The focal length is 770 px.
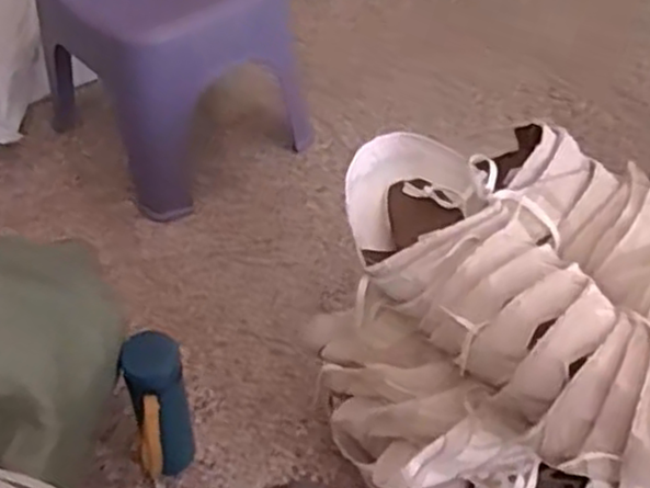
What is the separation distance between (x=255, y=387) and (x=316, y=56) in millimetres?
709

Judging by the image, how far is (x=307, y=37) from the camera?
1502 mm

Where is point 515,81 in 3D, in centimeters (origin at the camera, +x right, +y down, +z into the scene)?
(36.3, -31.4, 151.0)

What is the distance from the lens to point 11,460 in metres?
0.696

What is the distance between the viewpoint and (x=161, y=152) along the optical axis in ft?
3.822

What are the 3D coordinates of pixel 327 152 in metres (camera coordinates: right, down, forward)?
(0.002, -0.162, 1.364)

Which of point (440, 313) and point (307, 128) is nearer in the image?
point (440, 313)

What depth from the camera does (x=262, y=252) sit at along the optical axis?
1.187 m

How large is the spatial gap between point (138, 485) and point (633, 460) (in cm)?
55.9

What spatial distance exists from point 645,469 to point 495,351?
0.142 m

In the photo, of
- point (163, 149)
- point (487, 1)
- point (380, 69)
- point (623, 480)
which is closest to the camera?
point (623, 480)

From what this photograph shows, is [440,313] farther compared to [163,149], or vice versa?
[163,149]

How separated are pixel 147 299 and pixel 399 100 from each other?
62.9cm

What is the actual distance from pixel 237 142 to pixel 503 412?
0.777 metres

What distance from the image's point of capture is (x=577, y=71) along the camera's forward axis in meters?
1.537

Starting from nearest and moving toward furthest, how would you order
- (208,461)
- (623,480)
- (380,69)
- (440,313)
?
(623,480) < (440,313) < (208,461) < (380,69)

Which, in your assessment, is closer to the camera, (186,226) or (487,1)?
(186,226)

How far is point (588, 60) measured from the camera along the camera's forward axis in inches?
61.19

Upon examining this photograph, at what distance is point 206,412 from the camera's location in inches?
39.49

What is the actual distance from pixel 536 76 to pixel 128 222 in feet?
2.749

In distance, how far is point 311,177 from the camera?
4.328 feet

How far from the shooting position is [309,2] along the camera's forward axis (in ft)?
5.330

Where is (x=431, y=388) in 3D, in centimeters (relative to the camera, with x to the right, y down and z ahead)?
(10.3, 14.2, 79.5)
